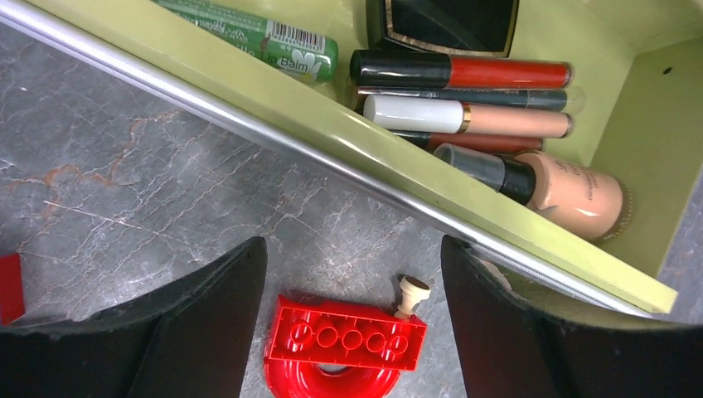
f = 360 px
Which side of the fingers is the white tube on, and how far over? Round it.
2cm to the right

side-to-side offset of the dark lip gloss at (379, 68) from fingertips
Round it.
1cm to the right

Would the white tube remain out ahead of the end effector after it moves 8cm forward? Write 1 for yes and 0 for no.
0

